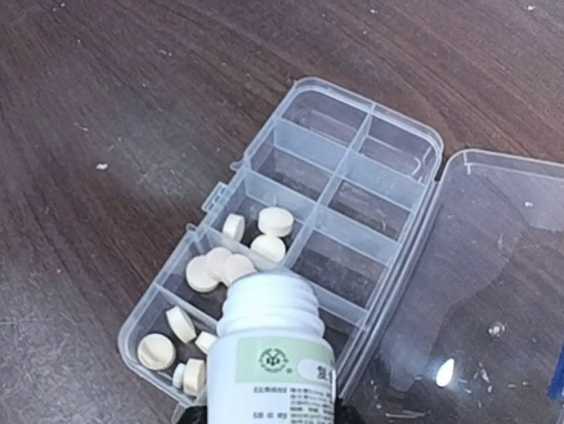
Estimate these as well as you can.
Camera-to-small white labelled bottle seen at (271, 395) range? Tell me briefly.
3.1 in or so.
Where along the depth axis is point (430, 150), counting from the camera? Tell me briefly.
I'd say 6.2 in.
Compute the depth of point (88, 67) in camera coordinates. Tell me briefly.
7.8 in, roughly.
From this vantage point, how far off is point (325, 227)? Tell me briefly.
Somewhere near 5.7 in.
